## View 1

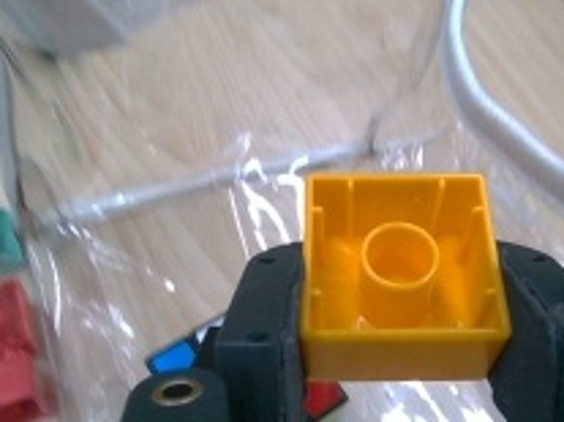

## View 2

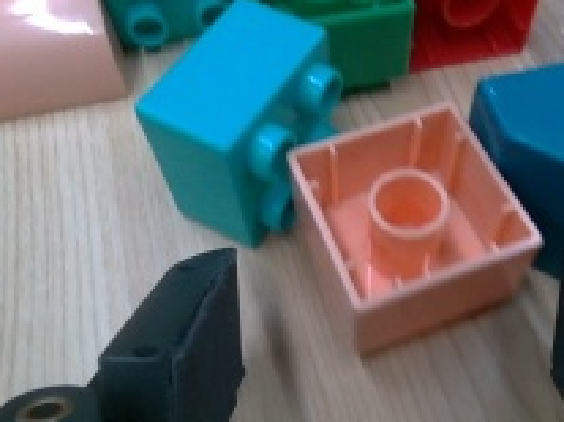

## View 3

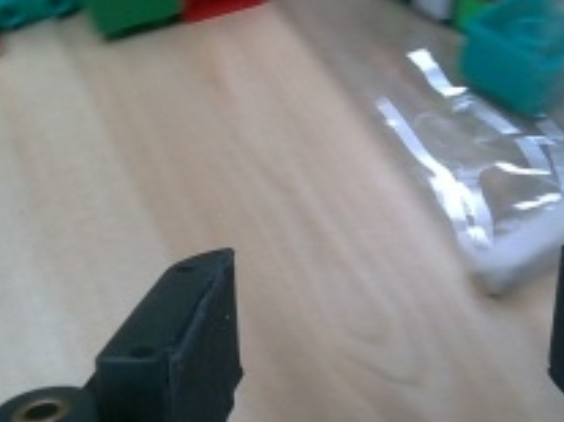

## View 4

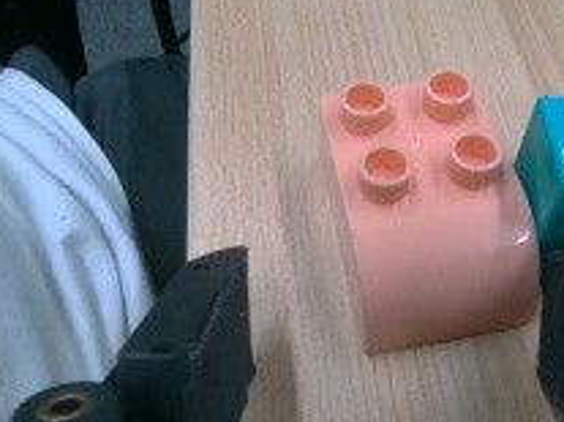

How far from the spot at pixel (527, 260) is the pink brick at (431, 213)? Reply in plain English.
It's about 1.8 centimetres.

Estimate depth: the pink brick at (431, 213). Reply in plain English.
Around 9.9 centimetres.

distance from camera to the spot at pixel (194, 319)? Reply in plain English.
7.3 centimetres, roughly.

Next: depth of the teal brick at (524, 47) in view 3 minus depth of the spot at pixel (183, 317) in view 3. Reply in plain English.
By about 10.2 centimetres.

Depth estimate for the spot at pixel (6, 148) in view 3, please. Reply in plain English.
Approximately 19.2 centimetres.

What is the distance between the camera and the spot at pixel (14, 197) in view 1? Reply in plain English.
The depth is 26.9 centimetres.

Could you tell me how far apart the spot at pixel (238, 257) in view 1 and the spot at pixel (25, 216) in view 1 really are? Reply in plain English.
It comes to 10.6 centimetres.

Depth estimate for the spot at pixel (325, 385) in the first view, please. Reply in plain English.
It's roughly 21.9 centimetres from the lens.

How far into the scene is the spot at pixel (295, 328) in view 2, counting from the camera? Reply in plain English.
The camera is 11.0 centimetres from the spot at pixel (295, 328) in view 2.

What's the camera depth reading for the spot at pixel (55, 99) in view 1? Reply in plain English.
It's about 36.1 centimetres away.

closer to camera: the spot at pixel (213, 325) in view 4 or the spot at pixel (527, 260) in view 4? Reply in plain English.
The spot at pixel (213, 325) in view 4 is closer.

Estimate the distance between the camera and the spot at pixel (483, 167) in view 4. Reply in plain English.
About 9.7 centimetres from the camera.

